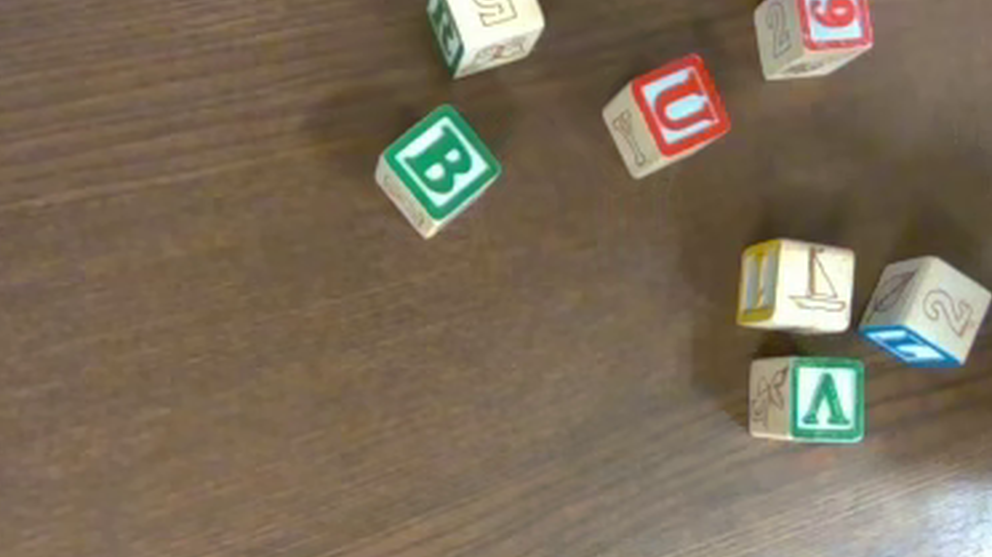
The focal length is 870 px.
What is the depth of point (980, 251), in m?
0.366
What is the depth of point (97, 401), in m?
0.287
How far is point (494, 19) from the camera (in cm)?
29.4
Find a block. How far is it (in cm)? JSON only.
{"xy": [924, 318], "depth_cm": 32.3}
